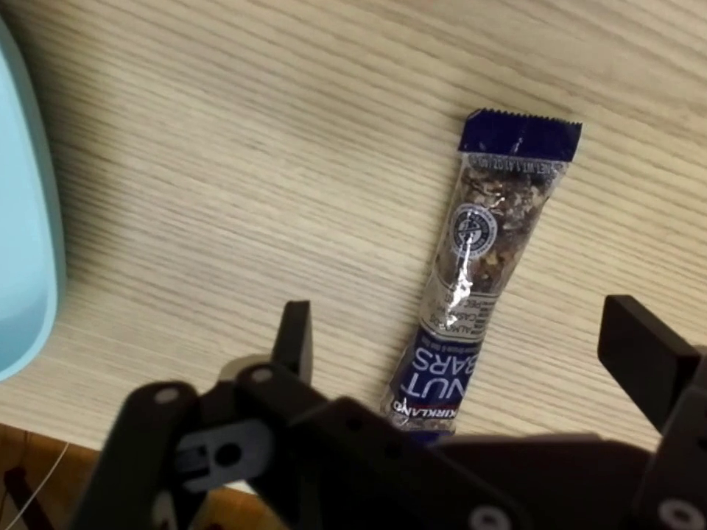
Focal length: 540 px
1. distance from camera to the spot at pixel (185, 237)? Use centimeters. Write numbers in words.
twenty-three centimetres
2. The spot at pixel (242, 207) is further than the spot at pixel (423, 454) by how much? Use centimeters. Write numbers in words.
thirteen centimetres
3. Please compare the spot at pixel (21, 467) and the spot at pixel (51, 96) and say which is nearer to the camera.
the spot at pixel (51, 96)
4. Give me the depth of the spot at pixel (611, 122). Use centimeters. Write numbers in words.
twenty centimetres
